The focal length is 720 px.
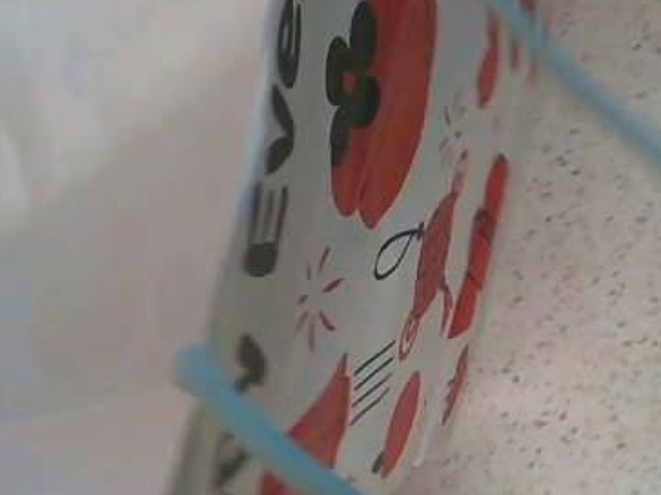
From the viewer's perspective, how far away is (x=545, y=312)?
32.1cm

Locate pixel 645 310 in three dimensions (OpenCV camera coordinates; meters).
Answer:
(0.127, 0.026, 0.307)

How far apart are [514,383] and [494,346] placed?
18 mm

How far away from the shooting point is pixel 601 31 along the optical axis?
0.32 meters

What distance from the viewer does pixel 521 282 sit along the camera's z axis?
32.6 cm

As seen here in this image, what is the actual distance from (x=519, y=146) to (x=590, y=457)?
135 mm

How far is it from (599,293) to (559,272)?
18 mm

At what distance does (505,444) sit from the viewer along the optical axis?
32.5 centimetres

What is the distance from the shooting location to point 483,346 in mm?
331

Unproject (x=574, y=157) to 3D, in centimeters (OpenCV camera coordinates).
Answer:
(10.2, -3.8, 32.0)

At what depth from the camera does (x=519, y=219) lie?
0.33 metres

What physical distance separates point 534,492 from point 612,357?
2.67 inches

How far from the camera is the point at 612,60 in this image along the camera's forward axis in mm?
316

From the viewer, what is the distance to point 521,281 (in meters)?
0.33

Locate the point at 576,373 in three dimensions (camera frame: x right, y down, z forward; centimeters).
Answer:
(10.4, 5.4, 31.5)

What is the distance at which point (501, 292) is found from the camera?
1.078 ft
